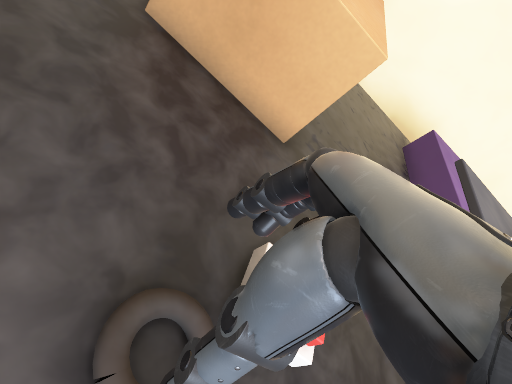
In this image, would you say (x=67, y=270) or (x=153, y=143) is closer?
(x=67, y=270)

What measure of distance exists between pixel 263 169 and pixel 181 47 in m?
0.201

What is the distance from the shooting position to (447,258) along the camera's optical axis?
0.061 metres

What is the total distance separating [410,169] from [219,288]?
0.685m

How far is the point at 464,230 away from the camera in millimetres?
68

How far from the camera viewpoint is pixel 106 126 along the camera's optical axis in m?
0.290

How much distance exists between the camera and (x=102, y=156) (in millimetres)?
273

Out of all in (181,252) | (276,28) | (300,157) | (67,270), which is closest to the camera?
(67,270)

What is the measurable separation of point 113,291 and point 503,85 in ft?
3.894

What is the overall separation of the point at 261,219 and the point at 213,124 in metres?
0.214

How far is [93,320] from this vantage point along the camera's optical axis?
0.212 metres

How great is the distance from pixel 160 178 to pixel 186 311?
0.129 m

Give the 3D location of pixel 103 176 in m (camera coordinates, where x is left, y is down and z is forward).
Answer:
(0.130, -0.013, 0.265)

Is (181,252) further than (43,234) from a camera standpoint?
Yes

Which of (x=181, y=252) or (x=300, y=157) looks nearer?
(x=181, y=252)

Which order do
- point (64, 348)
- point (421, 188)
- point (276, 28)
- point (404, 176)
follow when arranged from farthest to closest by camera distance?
point (404, 176), point (276, 28), point (64, 348), point (421, 188)

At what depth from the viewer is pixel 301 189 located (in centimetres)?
14.6

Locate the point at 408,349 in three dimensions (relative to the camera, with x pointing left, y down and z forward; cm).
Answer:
(-3.0, 3.1, 6.0)

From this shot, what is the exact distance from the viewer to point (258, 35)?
387mm

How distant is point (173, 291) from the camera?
0.780 feet

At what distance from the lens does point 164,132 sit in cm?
33.3

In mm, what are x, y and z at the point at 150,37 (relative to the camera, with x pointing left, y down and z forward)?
(133, -194, 391)

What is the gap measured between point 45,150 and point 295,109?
0.303 m
